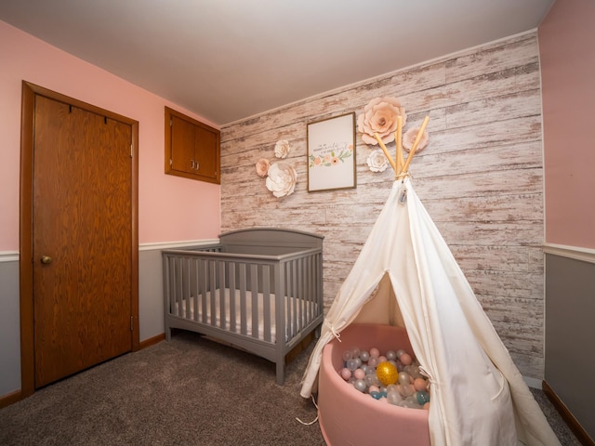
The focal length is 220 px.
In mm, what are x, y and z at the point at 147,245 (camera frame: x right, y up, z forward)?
(-1461, -222, 2178)

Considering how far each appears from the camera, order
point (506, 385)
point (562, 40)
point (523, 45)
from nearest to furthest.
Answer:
1. point (506, 385)
2. point (562, 40)
3. point (523, 45)

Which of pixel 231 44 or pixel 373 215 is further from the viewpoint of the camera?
pixel 373 215

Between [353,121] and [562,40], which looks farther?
[353,121]

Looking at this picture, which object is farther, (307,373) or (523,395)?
(307,373)

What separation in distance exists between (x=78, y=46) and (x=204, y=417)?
2.69m

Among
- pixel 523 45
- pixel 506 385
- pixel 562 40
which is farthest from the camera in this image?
pixel 523 45

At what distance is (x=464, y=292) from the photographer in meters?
1.16

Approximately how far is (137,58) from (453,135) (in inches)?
100

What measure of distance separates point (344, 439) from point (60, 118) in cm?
274

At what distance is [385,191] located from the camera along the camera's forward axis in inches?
77.8

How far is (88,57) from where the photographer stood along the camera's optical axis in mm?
1760

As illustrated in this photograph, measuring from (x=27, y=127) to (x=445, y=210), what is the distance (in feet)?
10.0

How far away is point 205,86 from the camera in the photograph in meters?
2.14

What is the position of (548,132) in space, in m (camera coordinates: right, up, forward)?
(1.63, 0.59, 1.45)

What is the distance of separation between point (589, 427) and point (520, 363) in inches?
20.0

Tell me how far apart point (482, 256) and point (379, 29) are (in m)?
1.78

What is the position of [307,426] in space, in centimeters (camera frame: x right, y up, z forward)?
(5, -114, 126)

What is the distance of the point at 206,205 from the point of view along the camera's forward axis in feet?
9.20

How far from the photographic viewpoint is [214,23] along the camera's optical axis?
57.4 inches

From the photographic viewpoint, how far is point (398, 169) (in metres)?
1.36

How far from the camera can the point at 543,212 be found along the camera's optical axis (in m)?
1.53

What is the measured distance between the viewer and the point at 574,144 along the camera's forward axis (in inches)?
48.5
